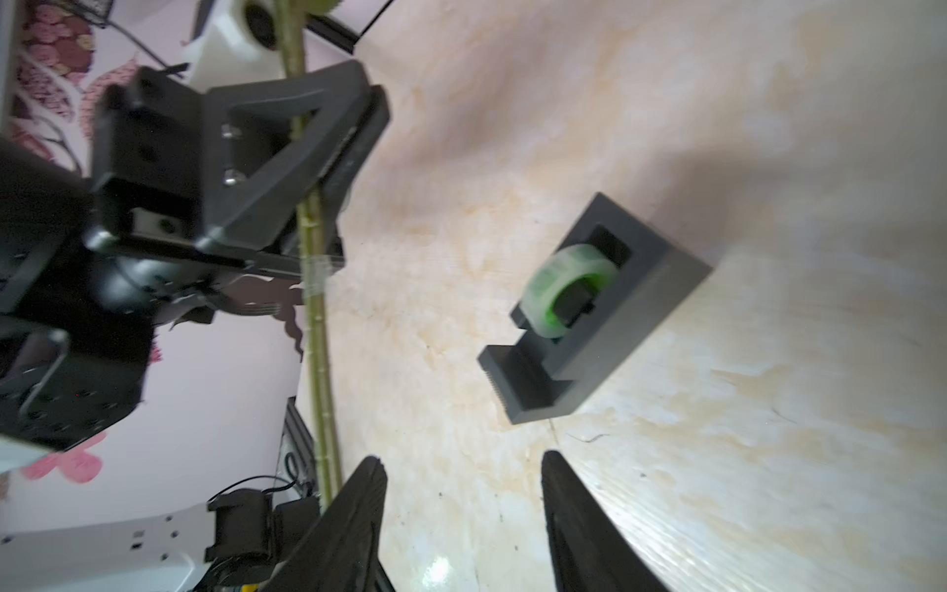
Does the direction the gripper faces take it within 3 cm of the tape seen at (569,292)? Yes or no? no
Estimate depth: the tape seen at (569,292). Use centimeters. 15.5 cm
